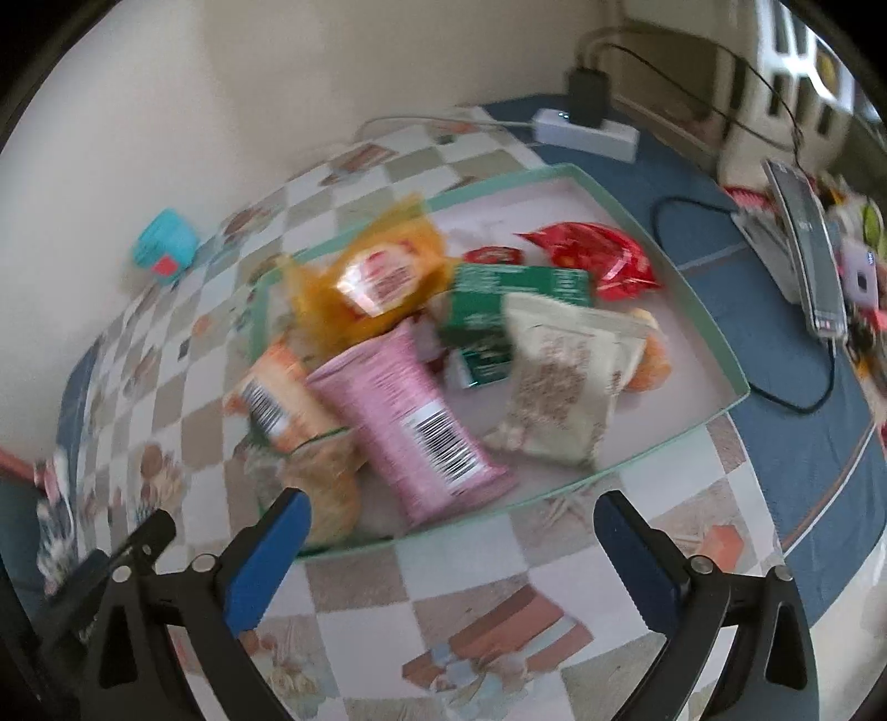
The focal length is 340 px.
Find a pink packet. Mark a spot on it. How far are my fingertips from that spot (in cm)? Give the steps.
Where the fingertips would meet: at (452, 484), depth: about 12.9 cm
Pink packet: at (377, 384), depth: about 15.7 cm
Ahead = object depth - fingertip depth = 15.7 - 12.9 = 2.8 cm
Right of the fingertips: about -3.5 cm
Down from the fingertips: about -4.0 cm
Straight-line distance = sqrt(ahead^2 + right^2 + down^2) = sqrt(2.8^2 + (-3.5)^2 + (-4.0)^2) = 6.0 cm
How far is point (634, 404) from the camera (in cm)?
17.6
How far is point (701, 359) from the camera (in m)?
0.173
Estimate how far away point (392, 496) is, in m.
0.187
